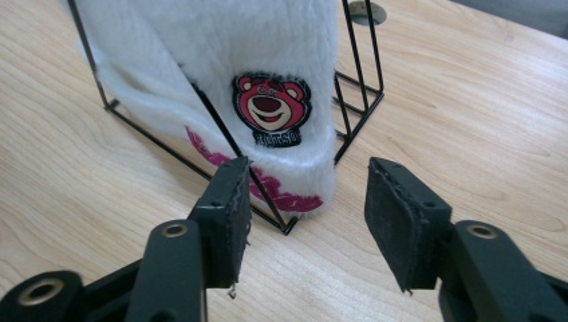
How far back from the lens is the surface at (x=137, y=185)? Measure in millimeters. No need to be exact. Number only.
217
Need depth of the round grommet near (x=379, y=14) from the camera. Measure in millimeters. No need to be exact. Number only.
336
Tell me the distance from the viewpoint to the surface at (x=327, y=133). Measure in millimeters. No need to be exact. Number only.
149
The surface at (x=15, y=110) is how far from the camera? Measure in millimeters. No need to be exact. Number only.
249
am i right that the surface at (x=55, y=251) is further from camera than the surface at (x=395, y=87)
nope
Roughly how far is the surface at (x=15, y=110) from the round grommet near (x=379, y=14) in the actual scene? Measure in millimeters. No need to be exact. Number only.
376
Figure out whether the surface at (x=256, y=105) or the surface at (x=208, y=157) is nearer the camera.
surface at (x=256, y=105)
